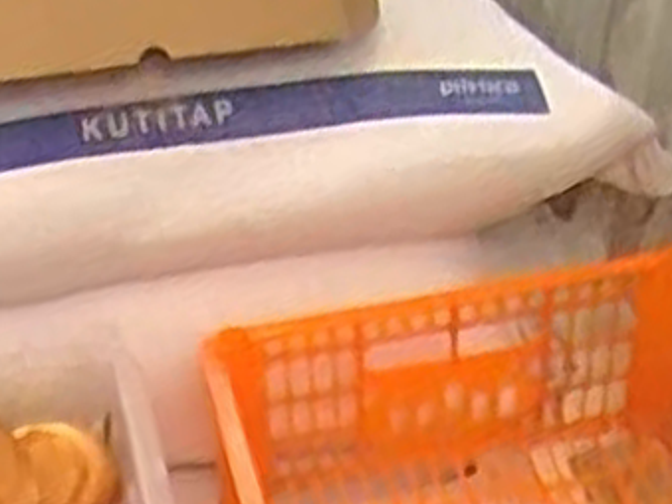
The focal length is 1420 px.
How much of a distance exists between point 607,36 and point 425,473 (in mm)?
365

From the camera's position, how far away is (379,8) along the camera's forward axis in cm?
97.3

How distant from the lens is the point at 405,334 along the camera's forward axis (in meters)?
0.881

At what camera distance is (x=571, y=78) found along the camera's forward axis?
3.161 ft

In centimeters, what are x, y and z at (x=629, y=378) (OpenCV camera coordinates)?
(19.1, 8.2, 95.9)

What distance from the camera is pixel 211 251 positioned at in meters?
0.912

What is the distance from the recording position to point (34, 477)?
77.6cm

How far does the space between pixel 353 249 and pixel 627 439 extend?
22.1 cm

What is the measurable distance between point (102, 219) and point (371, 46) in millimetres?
221

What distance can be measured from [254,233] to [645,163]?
27.8 centimetres

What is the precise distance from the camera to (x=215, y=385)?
2.808 feet

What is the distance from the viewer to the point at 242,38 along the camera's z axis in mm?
947

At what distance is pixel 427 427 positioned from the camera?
0.938 m

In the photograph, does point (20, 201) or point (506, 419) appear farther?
point (506, 419)

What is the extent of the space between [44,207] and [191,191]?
93mm

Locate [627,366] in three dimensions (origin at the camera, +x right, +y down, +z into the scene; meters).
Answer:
(0.189, 0.074, 0.956)

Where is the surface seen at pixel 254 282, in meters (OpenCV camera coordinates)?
(-0.054, 0.020, 0.939)

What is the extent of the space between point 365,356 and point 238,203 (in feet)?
0.410

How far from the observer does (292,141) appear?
3.018ft
